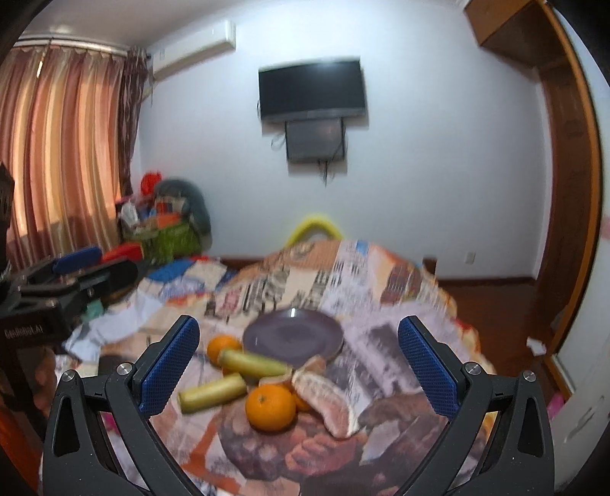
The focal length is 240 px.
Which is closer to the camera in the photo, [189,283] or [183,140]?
[189,283]

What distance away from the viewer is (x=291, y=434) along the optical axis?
0.768 ft

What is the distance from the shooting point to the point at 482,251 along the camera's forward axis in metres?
1.484

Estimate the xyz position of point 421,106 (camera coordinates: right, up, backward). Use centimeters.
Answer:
(85.2, 101.3, -123.9)

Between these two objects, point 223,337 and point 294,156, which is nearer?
point 223,337

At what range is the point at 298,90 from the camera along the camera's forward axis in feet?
4.342

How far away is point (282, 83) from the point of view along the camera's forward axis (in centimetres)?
132.3

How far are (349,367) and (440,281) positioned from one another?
5.486ft

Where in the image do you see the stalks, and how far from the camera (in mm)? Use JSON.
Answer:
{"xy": [212, 392], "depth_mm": 284}

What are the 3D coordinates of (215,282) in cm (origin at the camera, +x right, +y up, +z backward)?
(-40.9, -14.7, -111.5)

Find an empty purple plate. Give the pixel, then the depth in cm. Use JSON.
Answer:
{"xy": [292, 338], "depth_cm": 44.6}

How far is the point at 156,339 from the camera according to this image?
17.84 inches

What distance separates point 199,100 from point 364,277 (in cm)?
188.9

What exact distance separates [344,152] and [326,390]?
1449 mm

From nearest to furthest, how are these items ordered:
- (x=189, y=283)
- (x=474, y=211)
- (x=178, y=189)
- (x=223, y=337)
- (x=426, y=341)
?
(x=426, y=341), (x=223, y=337), (x=189, y=283), (x=474, y=211), (x=178, y=189)

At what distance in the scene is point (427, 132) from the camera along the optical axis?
1.299 m

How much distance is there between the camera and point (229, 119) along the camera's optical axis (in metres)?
1.560

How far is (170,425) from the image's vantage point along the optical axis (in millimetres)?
231

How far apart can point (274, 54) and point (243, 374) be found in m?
1.948

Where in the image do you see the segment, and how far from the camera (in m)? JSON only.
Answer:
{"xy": [328, 399], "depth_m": 0.264}
